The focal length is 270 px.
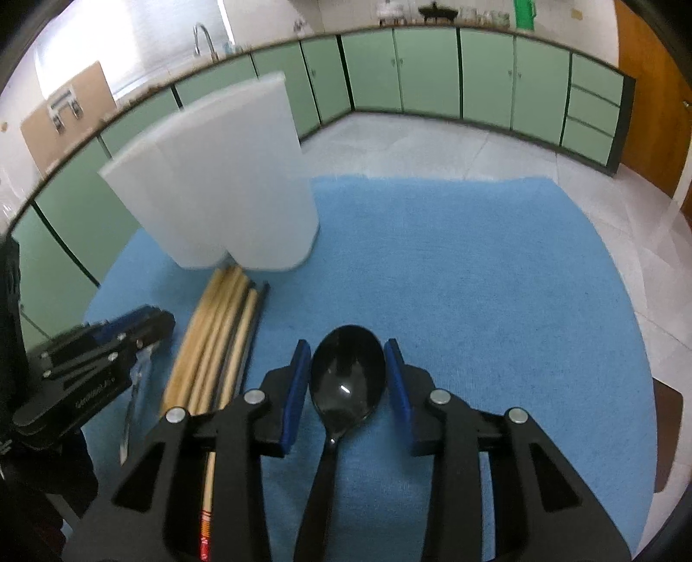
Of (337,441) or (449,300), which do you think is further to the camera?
(449,300)

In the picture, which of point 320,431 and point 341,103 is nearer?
point 320,431

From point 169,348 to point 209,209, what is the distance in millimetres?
110

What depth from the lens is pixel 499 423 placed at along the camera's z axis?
0.07 m

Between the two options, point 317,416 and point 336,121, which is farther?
point 336,121

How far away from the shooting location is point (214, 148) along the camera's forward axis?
4.26 inches

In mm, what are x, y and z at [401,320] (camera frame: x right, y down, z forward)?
(32, 22, 153)

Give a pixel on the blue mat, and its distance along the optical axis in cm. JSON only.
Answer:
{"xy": [476, 281], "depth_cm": 15.9}

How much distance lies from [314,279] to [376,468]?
12.7 centimetres

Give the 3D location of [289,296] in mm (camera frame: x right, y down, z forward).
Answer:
(-39, 9, 178)

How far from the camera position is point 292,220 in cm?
16.6

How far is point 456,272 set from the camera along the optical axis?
6.54 inches

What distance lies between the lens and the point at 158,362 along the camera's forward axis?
0.16 metres

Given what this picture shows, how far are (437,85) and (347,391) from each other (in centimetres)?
200.4

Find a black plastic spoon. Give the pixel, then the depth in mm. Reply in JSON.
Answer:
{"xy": [348, 376], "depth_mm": 111}

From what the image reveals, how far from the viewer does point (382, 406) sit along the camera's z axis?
12.4 cm

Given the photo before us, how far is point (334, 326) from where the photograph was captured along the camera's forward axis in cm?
15.8

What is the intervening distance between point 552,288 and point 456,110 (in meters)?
1.90

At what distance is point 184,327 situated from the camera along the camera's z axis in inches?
6.96
